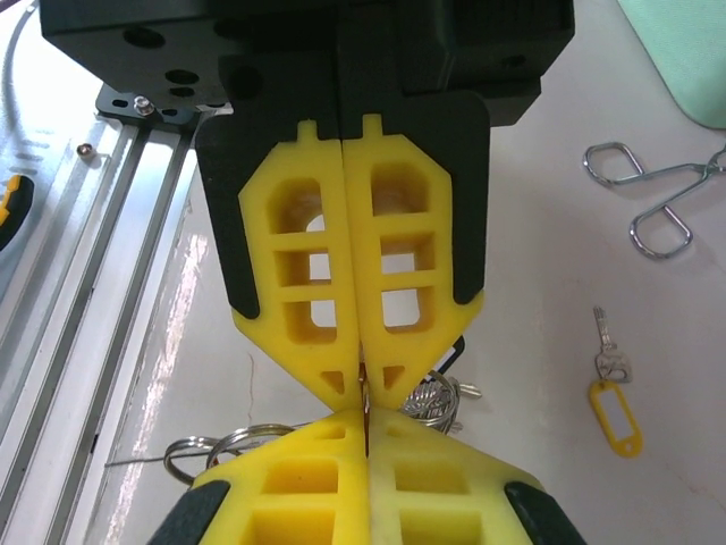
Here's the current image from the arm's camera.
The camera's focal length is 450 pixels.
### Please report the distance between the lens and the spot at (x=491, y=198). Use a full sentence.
The distance between the lens and the spot at (x=491, y=198) is 333 mm.

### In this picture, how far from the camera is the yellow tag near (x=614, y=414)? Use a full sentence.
The distance between the camera and the yellow tag near (x=614, y=414) comes out to 284 mm.

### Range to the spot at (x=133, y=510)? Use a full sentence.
The spot at (x=133, y=510) is at a depth of 237 mm.

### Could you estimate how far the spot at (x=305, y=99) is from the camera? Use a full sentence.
The estimated depth of the spot at (x=305, y=99) from the camera is 81 mm.

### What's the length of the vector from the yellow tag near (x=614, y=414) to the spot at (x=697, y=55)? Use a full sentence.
The 3D distance between the yellow tag near (x=614, y=414) and the spot at (x=697, y=55) comes to 300 mm.

